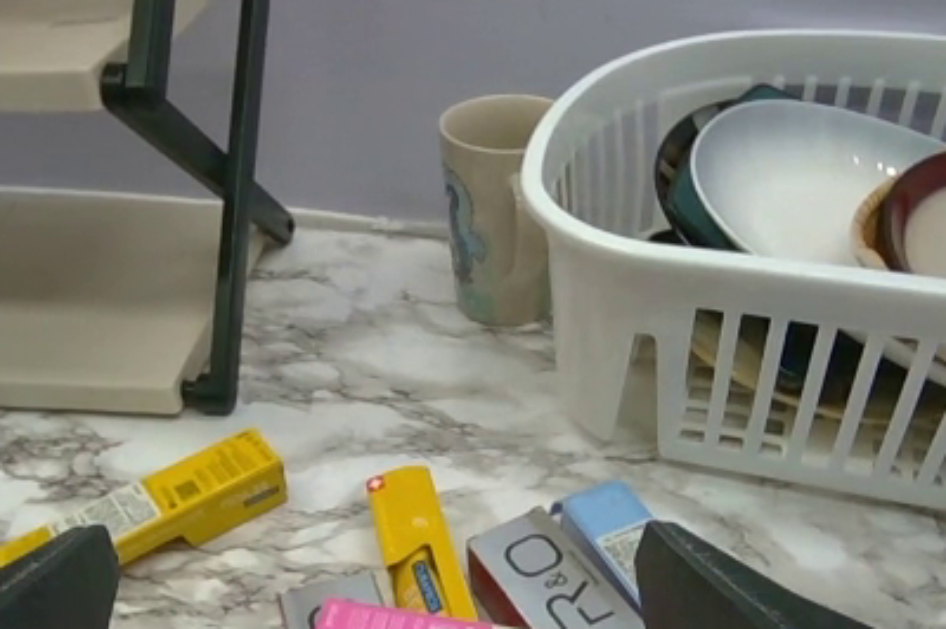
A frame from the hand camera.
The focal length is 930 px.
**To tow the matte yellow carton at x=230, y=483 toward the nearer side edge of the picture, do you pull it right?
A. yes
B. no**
B. no

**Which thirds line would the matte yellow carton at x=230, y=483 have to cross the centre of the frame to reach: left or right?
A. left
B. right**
B. right

